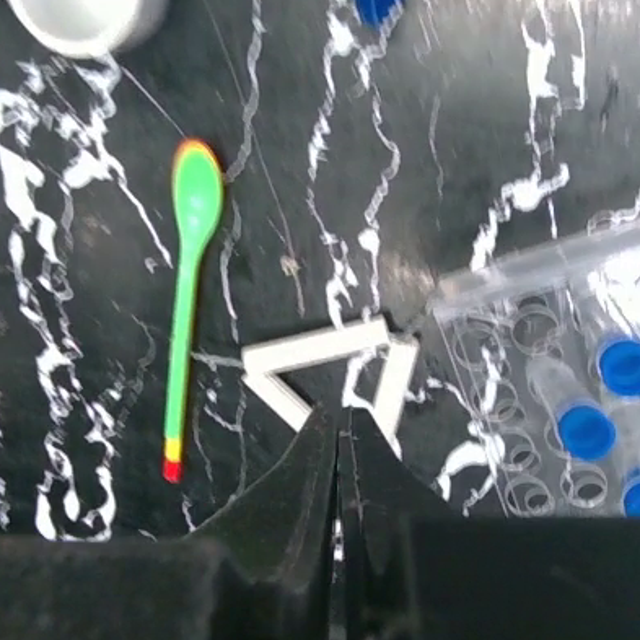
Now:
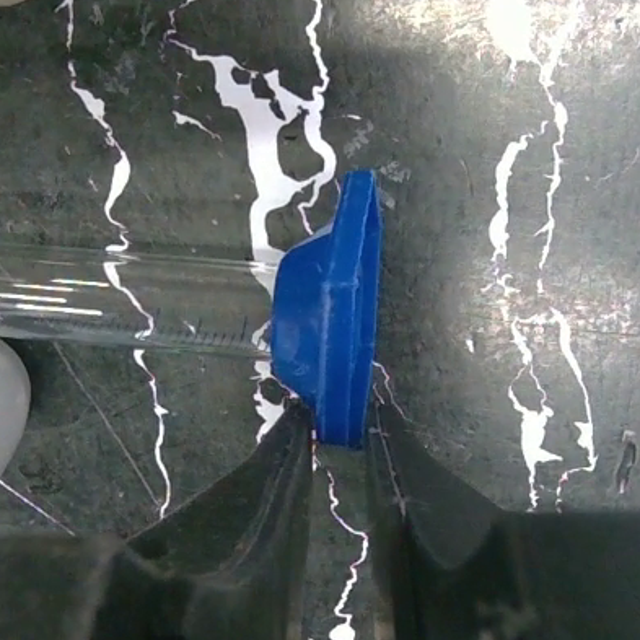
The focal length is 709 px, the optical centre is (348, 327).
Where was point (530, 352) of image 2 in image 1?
out of view
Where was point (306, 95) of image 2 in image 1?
out of view
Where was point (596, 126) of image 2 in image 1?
out of view
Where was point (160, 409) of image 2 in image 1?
[258, 24]
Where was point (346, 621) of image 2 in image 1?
[373, 228]
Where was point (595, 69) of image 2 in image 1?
out of view
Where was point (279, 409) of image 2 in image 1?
[346, 30]
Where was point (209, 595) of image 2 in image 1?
on the gripper
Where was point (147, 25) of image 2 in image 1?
out of view
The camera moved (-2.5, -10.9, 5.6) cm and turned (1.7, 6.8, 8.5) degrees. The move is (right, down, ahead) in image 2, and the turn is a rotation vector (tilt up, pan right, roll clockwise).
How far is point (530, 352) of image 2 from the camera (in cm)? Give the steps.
Same point in image 1: out of view, so can't triangulate
Estimated depth ~ 16.9 cm
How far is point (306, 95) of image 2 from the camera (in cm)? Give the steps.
Same point in image 1: out of view, so can't triangulate
Estimated depth ~ 15.3 cm
